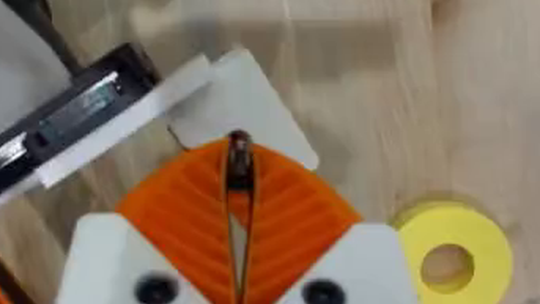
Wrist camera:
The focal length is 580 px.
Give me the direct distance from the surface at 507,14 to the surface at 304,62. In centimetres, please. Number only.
13.7
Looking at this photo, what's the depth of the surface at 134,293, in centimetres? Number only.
13.0
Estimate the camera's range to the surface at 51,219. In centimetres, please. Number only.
39.6
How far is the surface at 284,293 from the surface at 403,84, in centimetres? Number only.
28.0
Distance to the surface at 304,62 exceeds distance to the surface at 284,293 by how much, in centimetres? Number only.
24.5
